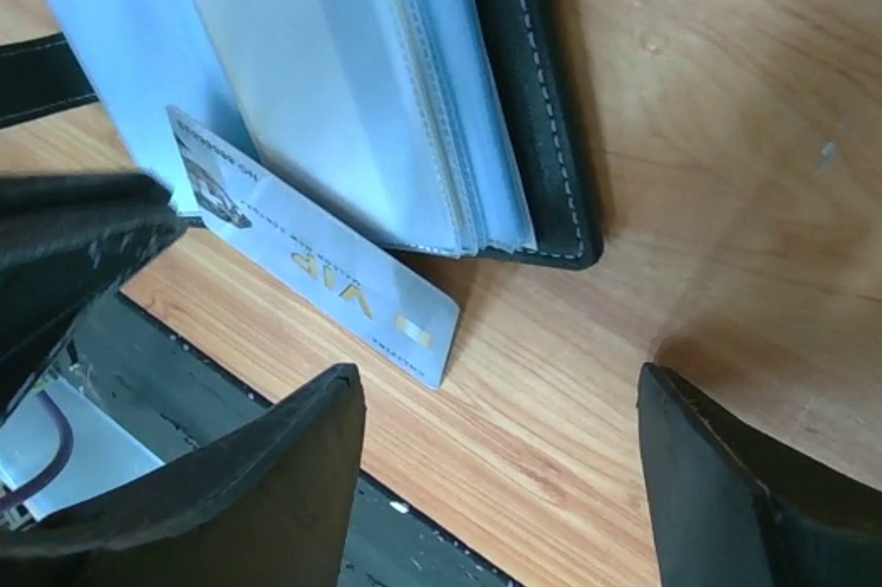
Can you tell me which way the gripper should slide sideways to avoid the card holder at pixel <534, 44>?
left
Please say whether the card holder at pixel <534, 44> appears left or right of the white vip card in the photo.
right
Compared with the card holder at pixel <534, 44>, is the white vip card closer to the camera or farther from it?
farther
